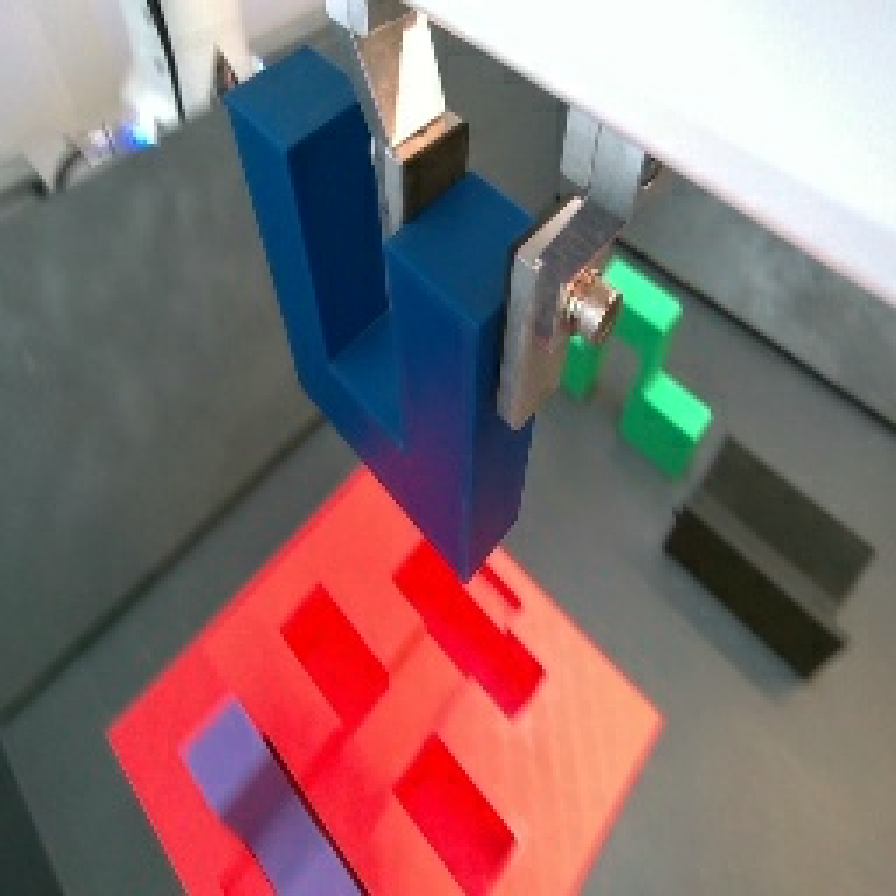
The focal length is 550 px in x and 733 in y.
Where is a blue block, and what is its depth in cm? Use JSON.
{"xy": [236, 771], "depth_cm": 25.3}
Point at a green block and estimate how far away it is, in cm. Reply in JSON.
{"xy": [659, 421], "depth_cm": 45.2}
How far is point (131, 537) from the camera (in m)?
0.406
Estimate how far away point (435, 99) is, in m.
0.138
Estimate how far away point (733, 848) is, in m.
0.339
